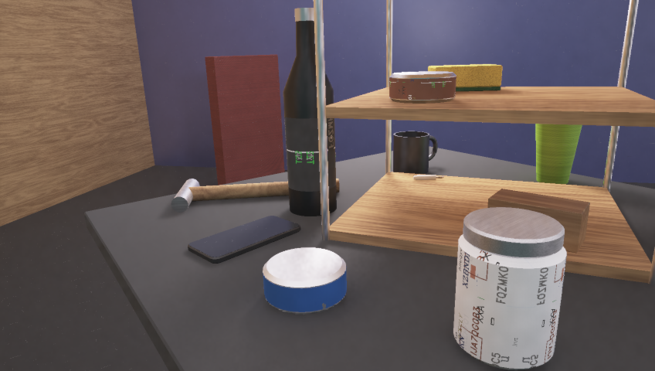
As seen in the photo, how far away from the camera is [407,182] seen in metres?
0.81

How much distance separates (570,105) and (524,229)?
0.24 m

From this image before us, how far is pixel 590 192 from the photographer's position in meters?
0.72

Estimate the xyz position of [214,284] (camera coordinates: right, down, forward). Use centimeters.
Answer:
(-12.4, 10.8, 49.6)

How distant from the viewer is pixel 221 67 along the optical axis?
2.80 metres

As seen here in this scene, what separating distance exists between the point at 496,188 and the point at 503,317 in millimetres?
461

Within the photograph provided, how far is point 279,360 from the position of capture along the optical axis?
369 millimetres

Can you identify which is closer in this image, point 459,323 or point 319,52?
point 459,323

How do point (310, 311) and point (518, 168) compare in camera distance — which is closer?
point (310, 311)

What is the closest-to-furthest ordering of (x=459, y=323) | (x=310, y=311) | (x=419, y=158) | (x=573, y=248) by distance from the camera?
(x=459, y=323), (x=310, y=311), (x=573, y=248), (x=419, y=158)

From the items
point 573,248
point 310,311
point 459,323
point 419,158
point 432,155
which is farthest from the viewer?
point 432,155

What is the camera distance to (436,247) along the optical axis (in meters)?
0.55

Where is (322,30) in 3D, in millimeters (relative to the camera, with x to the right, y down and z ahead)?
(-6, -181, 528)

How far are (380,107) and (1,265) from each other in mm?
2393

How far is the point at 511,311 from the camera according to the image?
1.082 ft

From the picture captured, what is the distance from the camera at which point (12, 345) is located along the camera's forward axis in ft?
5.16

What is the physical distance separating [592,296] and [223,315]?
1.192 ft

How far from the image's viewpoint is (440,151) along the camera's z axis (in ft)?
3.62

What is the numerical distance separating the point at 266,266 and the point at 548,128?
22.92 inches

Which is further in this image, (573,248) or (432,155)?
(432,155)

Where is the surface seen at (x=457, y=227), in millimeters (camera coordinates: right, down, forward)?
(172, 56, 596)

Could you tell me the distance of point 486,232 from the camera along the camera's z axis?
332 millimetres

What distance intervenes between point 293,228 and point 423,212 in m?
0.19
